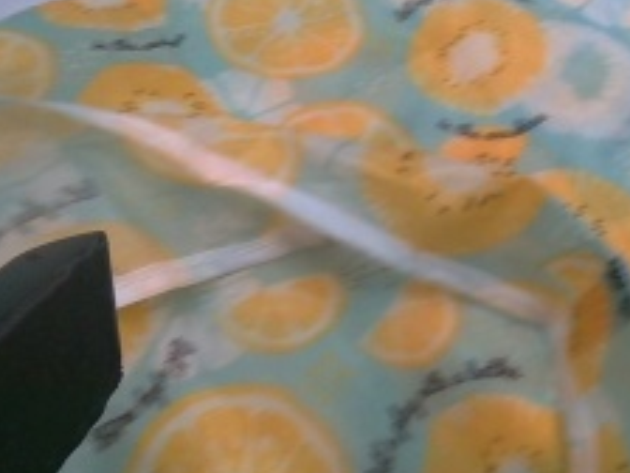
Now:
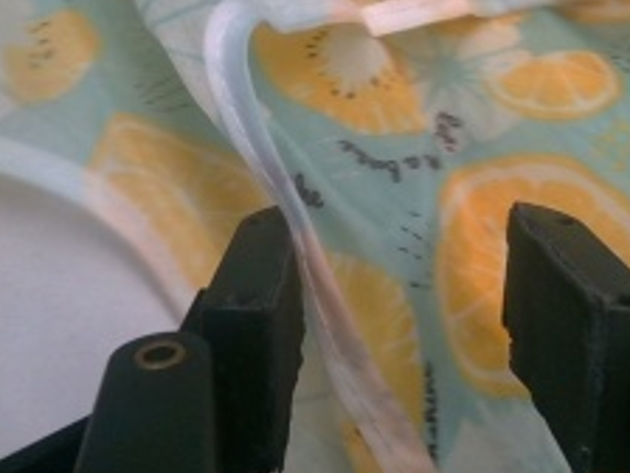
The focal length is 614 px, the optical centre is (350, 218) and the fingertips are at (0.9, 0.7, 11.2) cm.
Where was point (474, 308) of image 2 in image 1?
out of view
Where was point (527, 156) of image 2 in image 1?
[246, 386]
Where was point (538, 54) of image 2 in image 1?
[267, 284]
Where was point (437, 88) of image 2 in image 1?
[174, 315]
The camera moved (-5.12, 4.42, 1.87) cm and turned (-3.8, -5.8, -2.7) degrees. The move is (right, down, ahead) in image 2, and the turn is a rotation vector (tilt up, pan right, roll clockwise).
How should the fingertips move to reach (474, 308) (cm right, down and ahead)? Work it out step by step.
Match in image 1: out of view, so can't triangulate
Depth by eye ≈ 10.5 cm
Right of the camera = (x - centre x) × depth / focal length = (474 - 350) × 10.5 / 614 = 2.1 cm
Down from the camera = (y - centre y) × depth / focal length = (308 - 218) × 10.5 / 614 = 1.5 cm
Offset = (right, down, depth) - fingertips = (2.1, 1.5, 10.5) - (0.9, 0.7, 11.2) = (1.2, 0.8, -0.7) cm
Between the fingers? yes
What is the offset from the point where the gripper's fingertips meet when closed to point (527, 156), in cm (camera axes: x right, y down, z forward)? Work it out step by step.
Match in image 1: (246, 386)
Lens distortion: small
Without the rotation = (246, 386) rotated by (3.8, 5.8, 2.7) degrees = (304, 338)
Disparity in x = 304 - 527 = -223 px
Pixels from centre = 304 - 350 = -46 px
Depth = (focal length × move right - pixels from centre × move ahead) / disparity = (614 × (-5.12) - (-46) × 1.87) / (-223) = (-3143.68 - (-86.02)) / (-223) = -3057.66 / (-223) = 13.7 cm
Right of the camera = (x - centre x) × depth / focal length = (527 - 350) × 13.7 / 614 = 3.9 cm
Down from the camera = (y - centre y) × depth / focal length = (156 - 218) × 13.7 / 614 = -1.4 cm
Offset = (right, down, depth) - fingertips = (3.9, -1.4, 13.7) - (0.9, 0.7, 11.2) = (3.0, -2.1, 2.5) cm
Between the fingers? no
